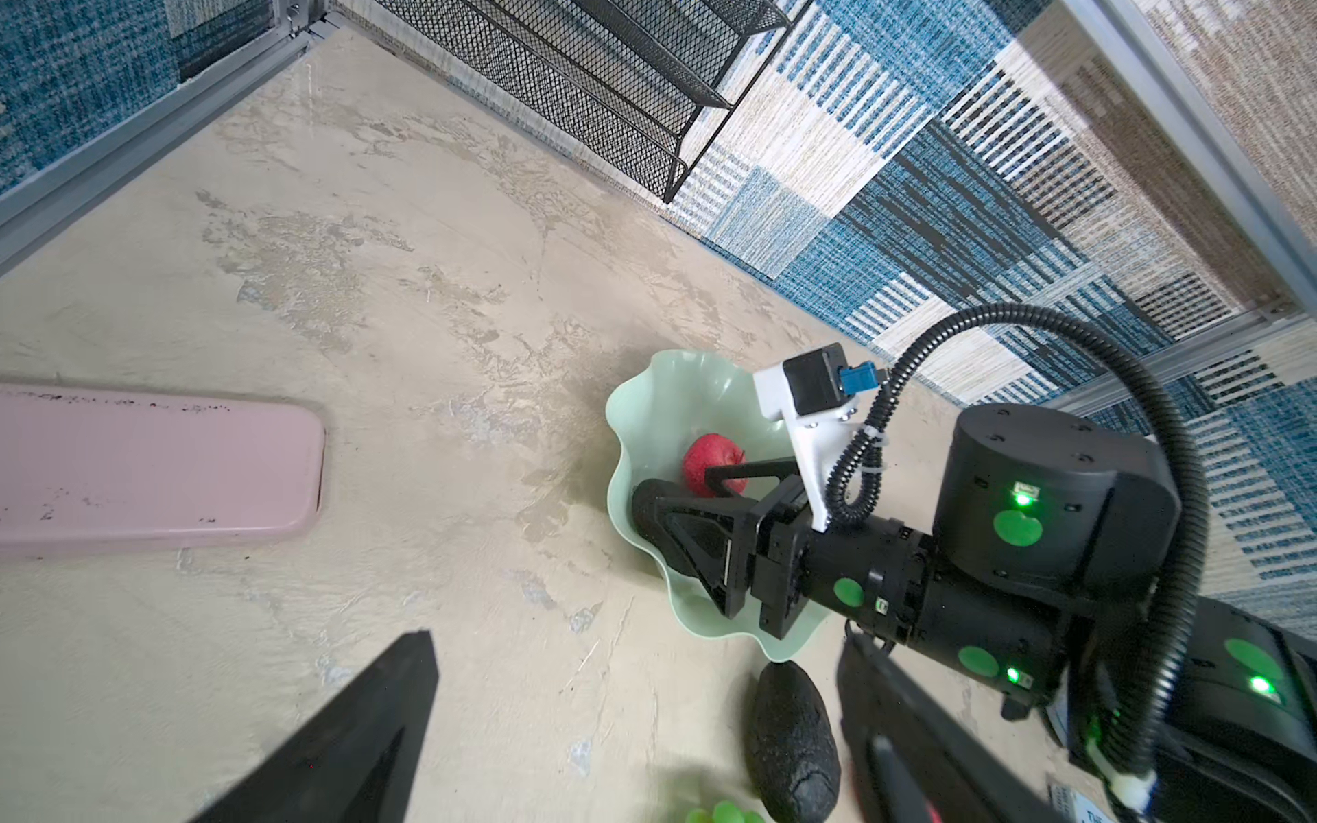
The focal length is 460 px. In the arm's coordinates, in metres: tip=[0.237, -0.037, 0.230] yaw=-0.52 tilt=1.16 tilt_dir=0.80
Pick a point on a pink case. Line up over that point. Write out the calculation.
Pink case: pixel (125, 470)
Where the gripper would land: (430, 722)
Offset right in the picture ~ -0.160 m
Offset up in the picture ~ 0.087 m
Picture right, in the arm's axes = (cos(yaw), sin(yaw)) = (cos(-0.52), sin(-0.52)) = (0.868, -0.497)
Picture up, in the arm's axes = (-sin(yaw), cos(yaw)) = (0.497, 0.868)
Move = offset right * picture right + offset up * picture up = -0.160 * (0.868, -0.497) + 0.087 * (0.497, 0.868) = (-0.096, 0.155) m
New position = tip + move = (0.237, -0.037) + (-0.096, 0.155) = (0.141, 0.118) m
Distance to move = sqrt((-0.096)**2 + 0.155**2) = 0.182 m
Already lined up (within 0.02 m)? 0.182 >= 0.02, so no
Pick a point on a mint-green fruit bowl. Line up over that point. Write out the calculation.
Mint-green fruit bowl: pixel (688, 398)
Where the gripper would land: (430, 722)
Offset right in the picture ~ 0.158 m
Offset up in the picture ~ 0.229 m
Picture right, in the arm's axes = (cos(yaw), sin(yaw)) = (cos(-0.52), sin(-0.52)) = (0.868, -0.497)
Picture up, in the arm's axes = (-sin(yaw), cos(yaw)) = (0.497, 0.868)
Move = offset right * picture right + offset up * picture up = 0.158 * (0.868, -0.497) + 0.229 * (0.497, 0.868) = (0.251, 0.120) m
New position = tip + move = (0.237, -0.037) + (0.251, 0.120) = (0.488, 0.083) m
Distance to move = sqrt(0.251**2 + 0.120**2) = 0.278 m
Already lined up (within 0.02 m)? 0.278 >= 0.02, so no
